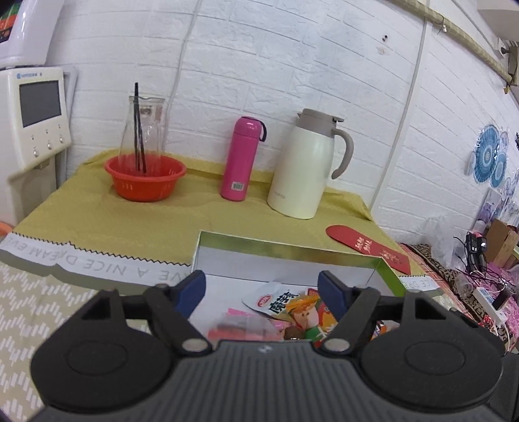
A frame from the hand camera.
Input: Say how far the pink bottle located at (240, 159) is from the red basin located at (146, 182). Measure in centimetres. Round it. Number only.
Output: 22
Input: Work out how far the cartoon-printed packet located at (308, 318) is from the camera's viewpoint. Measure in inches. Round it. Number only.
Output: 9
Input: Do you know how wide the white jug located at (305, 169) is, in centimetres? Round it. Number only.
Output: 15
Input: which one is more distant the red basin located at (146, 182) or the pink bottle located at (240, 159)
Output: pink bottle
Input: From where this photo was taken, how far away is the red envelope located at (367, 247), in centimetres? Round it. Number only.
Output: 54
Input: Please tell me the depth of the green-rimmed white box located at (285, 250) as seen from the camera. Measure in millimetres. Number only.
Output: 316
